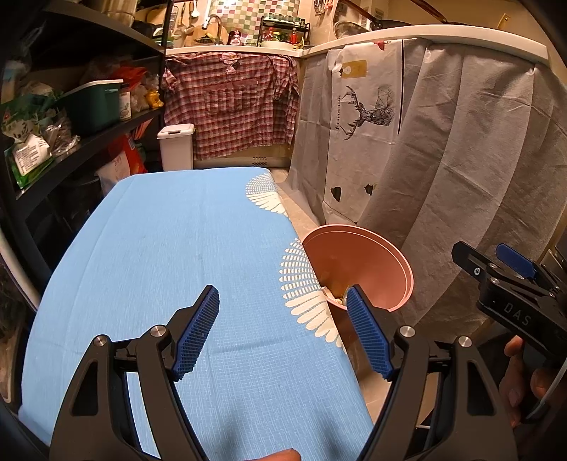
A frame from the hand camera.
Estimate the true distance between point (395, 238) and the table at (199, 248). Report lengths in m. Straight line: 0.460 m.
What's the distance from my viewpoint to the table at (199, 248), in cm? Estimated at 33.9 cm.
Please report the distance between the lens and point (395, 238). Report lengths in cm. 51.2 cm or so.
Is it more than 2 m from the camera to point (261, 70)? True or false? false
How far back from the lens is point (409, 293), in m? Looks like 0.349 m.
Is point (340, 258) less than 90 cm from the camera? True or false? true
